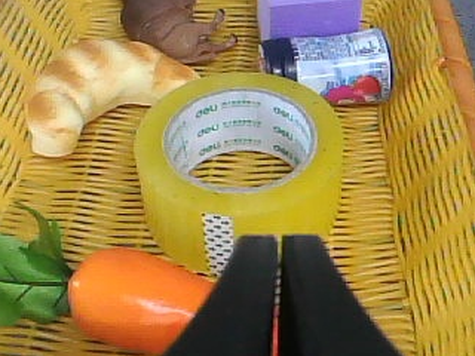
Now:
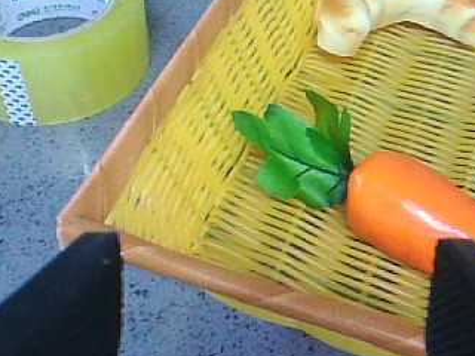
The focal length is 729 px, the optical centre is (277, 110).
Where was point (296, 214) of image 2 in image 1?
[27, 334]
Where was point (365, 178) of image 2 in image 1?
[83, 283]
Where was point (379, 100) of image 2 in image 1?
[106, 189]
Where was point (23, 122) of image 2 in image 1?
out of view
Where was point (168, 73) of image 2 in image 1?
out of view
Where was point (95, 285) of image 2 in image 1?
on the gripper
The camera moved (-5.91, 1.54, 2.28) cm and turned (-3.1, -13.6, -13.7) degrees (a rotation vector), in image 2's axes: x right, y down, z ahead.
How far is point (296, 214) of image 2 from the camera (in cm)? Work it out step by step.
Match in image 1: (27, 334)
Lens distortion: small
Corrected for the turn = (27, 334) rotated by (3.1, 13.6, 13.7) degrees = (172, 239)
Disparity in x = 172 - 296 = -124 px
Pixels from centre = 172 - 277 = -105 px
Depth = (focal length * move right - pixels from centre * move ahead) / disparity = (729 * (-5.91) - (-105) * 2.28) / (-124) = (-4308.39 - (-239.4)) / (-124) = -4068.99 / (-124) = 32.8 cm
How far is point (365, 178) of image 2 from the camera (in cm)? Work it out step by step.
Match in image 1: (83, 283)
Lens distortion: small
Corrected for the turn = (83, 283) rotated by (3.1, 13.6, 13.7) degrees = (231, 208)
Disparity in x = 231 - 365 = -134 px
Pixels from centre = 231 - 277 = -46 px
Depth = (focal length * move right - pixels from centre * move ahead) / disparity = (729 * (-5.91) - (-46) * 2.28) / (-134) = (-4308.39 - (-104.88)) / (-134) = -4203.51 / (-134) = 31.4 cm
